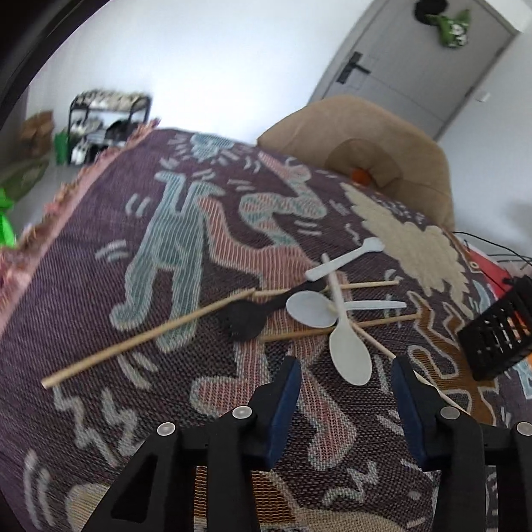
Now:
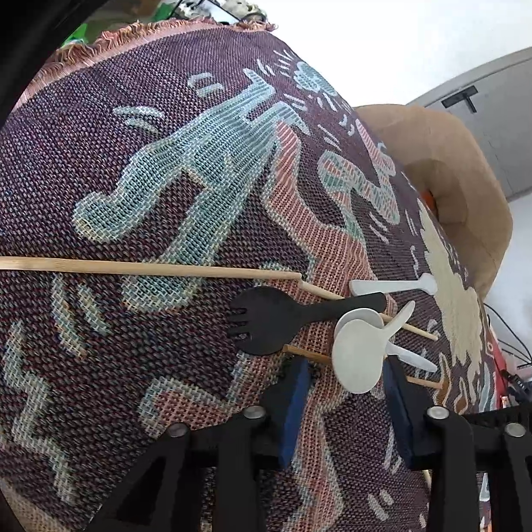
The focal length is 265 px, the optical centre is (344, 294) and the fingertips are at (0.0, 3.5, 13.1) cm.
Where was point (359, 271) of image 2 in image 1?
[299, 266]
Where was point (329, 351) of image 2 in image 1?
[294, 325]
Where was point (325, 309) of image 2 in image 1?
[280, 300]
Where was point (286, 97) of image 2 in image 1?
[195, 176]
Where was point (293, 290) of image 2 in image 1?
[254, 299]
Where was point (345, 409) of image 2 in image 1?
[324, 358]
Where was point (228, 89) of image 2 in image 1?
[154, 198]
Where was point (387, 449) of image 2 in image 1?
[379, 377]
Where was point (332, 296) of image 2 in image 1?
[282, 291]
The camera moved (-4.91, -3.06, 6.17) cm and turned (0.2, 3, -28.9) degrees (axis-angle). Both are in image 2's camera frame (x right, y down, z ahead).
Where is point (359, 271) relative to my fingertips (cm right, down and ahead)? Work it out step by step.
Match in image 1: (299, 266)
Lens distortion: small
With the camera's turn undone = (299, 266) rotated by (-0.2, -3, 28.9) degrees = (304, 245)
Disparity in x = 304 - 359 = -55 px
Pixels from centre = 304 - 344 = -40 px
Depth = (focal length · move right - pixels from centre · move ahead) / disparity = (265 · (-4.91) - (-40) · 6.17) / (-55) = (-1301.15 - (-246.8)) / (-55) = -1054.35 / (-55) = 19.2 cm
Right of the camera = (x - centre x) · depth / focal length = (359 - 344) · 19.2 / 265 = 1.1 cm
Down from the camera = (y - centre y) · depth / focal length = (271 - 294) · 19.2 / 265 = -1.7 cm
From the fingertips = (right, down, depth) - fingertips = (1.1, -1.7, 19.2) - (0.0, 3.5, 13.1) = (1.1, -5.2, 6.1) cm
Between the fingers? no
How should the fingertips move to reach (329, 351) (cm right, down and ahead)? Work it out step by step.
Match in image 1: (294, 325)
Lens distortion: small
With the camera's turn undone = (294, 325) rotated by (-0.2, -3, 28.9) degrees = (271, 294)
Disparity in x = 271 - 329 = -58 px
Pixels from centre = 271 - 344 = -73 px
Depth = (focal length · move right - pixels from centre · move ahead) / disparity = (265 · (-4.91) - (-73) · 6.17) / (-58) = (-1301.15 - (-450.41)) / (-58) = -850.74 / (-58) = 14.7 cm
Right of the camera = (x - centre x) · depth / focal length = (329 - 344) · 14.7 / 265 = -0.8 cm
Down from the camera = (y - centre y) · depth / focal length = (351 - 294) · 14.7 / 265 = 3.2 cm
From the fingertips = (right, down, depth) - fingertips = (-0.8, 3.2, 14.7) - (0.0, 3.5, 13.1) = (-0.8, -0.3, 1.6) cm
Between the fingers? no
